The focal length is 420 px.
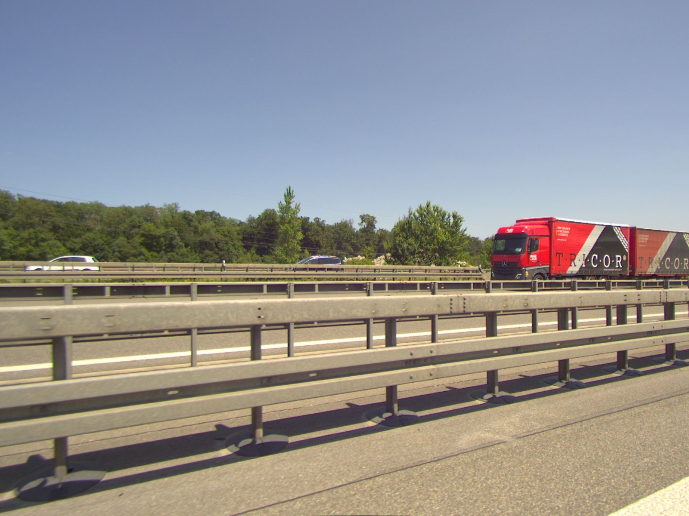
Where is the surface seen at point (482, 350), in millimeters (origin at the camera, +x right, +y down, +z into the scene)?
(1367, 879, 4142)

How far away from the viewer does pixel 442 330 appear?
9103mm

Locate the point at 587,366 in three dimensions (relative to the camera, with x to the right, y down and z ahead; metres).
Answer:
(3.51, 1.51, 5.95)

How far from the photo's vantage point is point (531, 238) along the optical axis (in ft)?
85.1

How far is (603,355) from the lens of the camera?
6574mm

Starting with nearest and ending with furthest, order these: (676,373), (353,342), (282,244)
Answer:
(676,373) → (353,342) → (282,244)

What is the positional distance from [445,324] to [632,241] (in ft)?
81.2

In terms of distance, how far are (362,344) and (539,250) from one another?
65.3ft

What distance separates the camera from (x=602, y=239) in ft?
85.5

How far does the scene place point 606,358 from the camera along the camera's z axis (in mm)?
6396

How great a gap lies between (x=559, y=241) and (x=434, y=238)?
76.6 ft

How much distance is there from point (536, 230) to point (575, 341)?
2059 cm

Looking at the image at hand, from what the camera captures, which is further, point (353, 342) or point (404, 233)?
point (404, 233)

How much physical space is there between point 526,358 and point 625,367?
8.18ft

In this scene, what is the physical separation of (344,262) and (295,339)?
57.6ft

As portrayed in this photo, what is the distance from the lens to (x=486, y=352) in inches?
164

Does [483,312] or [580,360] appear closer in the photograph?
[483,312]

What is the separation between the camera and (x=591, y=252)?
25.6 m

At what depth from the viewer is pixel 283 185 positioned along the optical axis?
76994 millimetres

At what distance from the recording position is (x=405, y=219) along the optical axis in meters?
46.8

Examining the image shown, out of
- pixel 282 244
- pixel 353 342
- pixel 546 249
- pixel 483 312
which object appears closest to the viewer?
pixel 483 312

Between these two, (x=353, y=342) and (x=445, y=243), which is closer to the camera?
(x=353, y=342)

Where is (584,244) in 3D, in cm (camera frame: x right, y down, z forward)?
(1457, -83, 2512)
